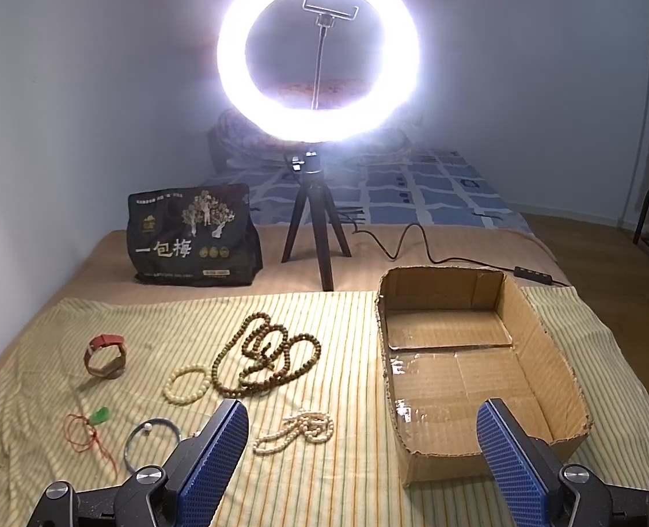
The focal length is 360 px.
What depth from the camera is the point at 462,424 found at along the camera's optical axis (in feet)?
0.948

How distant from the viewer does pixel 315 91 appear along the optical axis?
441 millimetres

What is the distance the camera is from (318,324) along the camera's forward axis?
1.467ft

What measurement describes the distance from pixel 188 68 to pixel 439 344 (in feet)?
3.888

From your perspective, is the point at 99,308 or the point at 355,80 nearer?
the point at 355,80

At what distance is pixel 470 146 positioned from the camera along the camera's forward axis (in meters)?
1.620

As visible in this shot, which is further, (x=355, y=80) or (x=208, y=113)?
(x=208, y=113)

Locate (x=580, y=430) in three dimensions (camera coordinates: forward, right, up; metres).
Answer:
(0.212, 0.211, -0.134)

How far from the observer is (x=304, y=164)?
49.6cm

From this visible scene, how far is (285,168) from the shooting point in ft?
4.085

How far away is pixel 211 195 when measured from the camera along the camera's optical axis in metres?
0.527

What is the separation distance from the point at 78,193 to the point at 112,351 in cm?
44.5

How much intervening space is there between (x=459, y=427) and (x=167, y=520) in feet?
0.970

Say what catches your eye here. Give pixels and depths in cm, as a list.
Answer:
- cardboard box (553, 351): 29.3 cm
- bed (99, 266): 64.5 cm

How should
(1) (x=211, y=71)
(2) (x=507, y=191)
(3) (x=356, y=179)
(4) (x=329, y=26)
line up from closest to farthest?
(4) (x=329, y=26), (3) (x=356, y=179), (1) (x=211, y=71), (2) (x=507, y=191)

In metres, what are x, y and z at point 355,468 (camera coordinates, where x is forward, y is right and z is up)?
(0.268, 0.023, -0.175)

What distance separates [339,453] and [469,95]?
5.633 feet

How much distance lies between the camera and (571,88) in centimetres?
134.0
